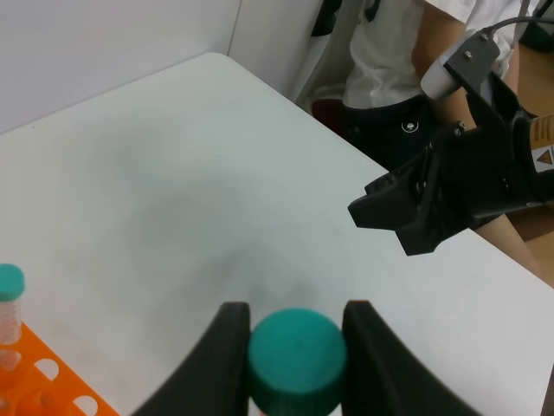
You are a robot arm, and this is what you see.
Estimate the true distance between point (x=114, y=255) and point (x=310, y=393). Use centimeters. ~37.3 cm
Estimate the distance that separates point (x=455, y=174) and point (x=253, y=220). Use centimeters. ~22.3 cm
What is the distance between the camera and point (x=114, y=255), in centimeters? ~44.3 cm
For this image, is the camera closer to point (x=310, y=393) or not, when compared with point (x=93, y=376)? yes
